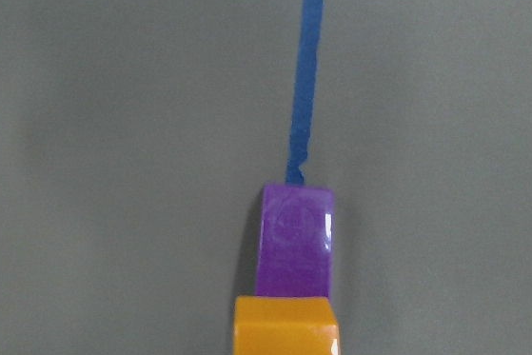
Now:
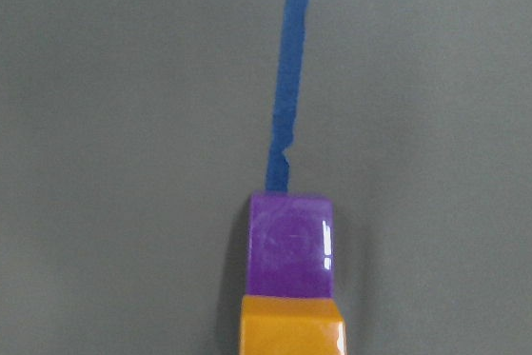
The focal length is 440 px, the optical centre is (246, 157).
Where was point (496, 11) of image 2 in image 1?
[486, 43]
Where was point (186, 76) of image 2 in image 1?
[214, 103]
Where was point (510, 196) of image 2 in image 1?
[501, 205]
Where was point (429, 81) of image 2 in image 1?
[427, 104]
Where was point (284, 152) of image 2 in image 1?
[299, 167]
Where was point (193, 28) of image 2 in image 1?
[220, 61]
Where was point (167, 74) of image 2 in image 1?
[198, 101]
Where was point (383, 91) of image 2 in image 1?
[386, 114]
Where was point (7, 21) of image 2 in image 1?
[62, 57]
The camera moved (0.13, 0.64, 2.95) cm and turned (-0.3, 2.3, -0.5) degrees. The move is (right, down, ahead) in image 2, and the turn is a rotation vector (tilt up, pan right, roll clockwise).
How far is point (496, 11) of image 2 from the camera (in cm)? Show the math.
Match in image 1: (486, 43)
Lens distortion: small
Corrected for the turn = (486, 43) rotated by (0.3, -2.3, 0.5) degrees = (465, 45)
Parallax in y = 45 - 11 = 34 px
Pixels from centre = 45 - 157 = -112 px
Depth = (focal length · move down - pixels from centre · move ahead) / parallax = (440 · 0.64 - (-112) · 2.95) / 34 = (281.6 - (-330.4)) / 34 = 612 / 34 = 18.0 cm
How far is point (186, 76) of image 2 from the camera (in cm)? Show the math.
Match in image 1: (214, 103)
Lens distortion: small
Corrected for the turn = (214, 103) rotated by (0.3, -2.3, 0.5) degrees = (197, 100)
Parallax in y = 100 - 76 = 24 px
Pixels from centre = 100 - 157 = -57 px
Depth = (focal length · move down - pixels from centre · move ahead) / parallax = (440 · 0.64 - (-57) · 2.95) / 24 = (281.6 - (-168.15)) / 24 = 449.75 / 24 = 18.7 cm
